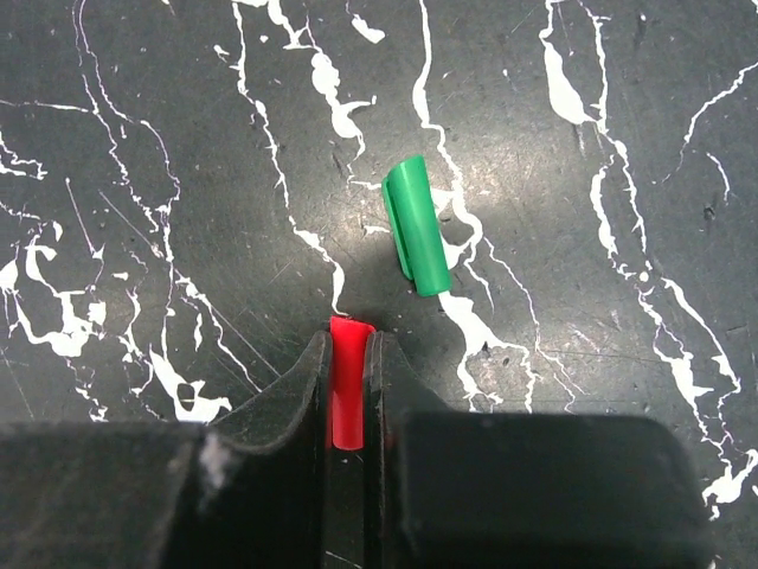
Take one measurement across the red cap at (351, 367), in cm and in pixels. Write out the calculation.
Real size ≈ 4.2 cm
Edge pixels: (348, 451), (353, 319)
Size in pixels = √((353 - 348)² + (451 - 319)²) = 132 px
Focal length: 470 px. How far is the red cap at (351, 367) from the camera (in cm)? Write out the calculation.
Depth = focal length × real size / size in pixels = 470 × 4.2 / 132 = 15.0 cm
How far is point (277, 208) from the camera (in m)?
0.152
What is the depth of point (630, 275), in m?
0.148
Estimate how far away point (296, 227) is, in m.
0.152
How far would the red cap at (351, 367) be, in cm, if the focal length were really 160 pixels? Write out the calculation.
Depth = focal length × real size / size in pixels = 160 × 4.2 / 132 = 5.1 cm
